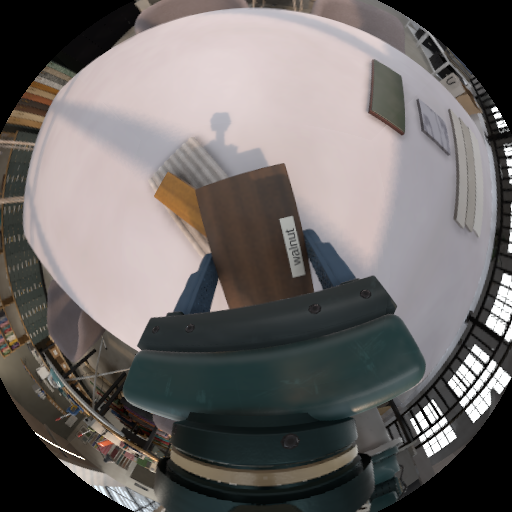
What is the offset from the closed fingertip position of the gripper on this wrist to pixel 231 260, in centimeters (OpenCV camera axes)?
(-2.4, 0.9, -0.9)

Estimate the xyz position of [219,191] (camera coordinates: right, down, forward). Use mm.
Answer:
(-30, -54, 133)

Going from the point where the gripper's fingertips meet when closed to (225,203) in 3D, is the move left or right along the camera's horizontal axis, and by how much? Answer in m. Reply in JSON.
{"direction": "left", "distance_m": 0.028}

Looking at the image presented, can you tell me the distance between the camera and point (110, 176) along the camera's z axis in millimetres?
221

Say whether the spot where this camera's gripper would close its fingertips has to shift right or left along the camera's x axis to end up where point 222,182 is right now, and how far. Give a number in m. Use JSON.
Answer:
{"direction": "left", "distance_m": 0.031}

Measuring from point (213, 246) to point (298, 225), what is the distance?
73 millimetres

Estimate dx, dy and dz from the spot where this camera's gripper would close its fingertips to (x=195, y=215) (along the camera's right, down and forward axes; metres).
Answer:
(-0.077, -0.045, 0.044)

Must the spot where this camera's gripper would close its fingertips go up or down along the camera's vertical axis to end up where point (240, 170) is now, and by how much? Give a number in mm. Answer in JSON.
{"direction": "up", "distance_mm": 109}

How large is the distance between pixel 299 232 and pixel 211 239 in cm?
7.4

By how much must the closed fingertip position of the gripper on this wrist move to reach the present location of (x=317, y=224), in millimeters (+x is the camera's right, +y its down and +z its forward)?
(79, -37, 61)

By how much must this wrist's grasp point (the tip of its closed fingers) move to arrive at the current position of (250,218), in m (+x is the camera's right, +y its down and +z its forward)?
(-0.007, -0.026, -0.017)

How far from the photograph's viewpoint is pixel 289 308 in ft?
0.198

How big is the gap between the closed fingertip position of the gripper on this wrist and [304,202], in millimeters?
106

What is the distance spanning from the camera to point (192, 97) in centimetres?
18.3

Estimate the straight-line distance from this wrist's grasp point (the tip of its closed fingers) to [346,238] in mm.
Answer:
139

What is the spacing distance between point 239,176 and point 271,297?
4.20 inches

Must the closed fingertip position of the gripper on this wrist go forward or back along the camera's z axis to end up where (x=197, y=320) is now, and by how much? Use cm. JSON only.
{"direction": "back", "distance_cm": 8.6}

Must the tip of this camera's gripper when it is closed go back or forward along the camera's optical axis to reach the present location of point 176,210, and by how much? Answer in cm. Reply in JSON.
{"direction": "forward", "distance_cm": 4.5}

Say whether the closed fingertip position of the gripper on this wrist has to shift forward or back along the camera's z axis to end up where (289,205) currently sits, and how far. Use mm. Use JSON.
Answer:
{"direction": "back", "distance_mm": 22}

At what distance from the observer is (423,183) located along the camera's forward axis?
0.178 metres
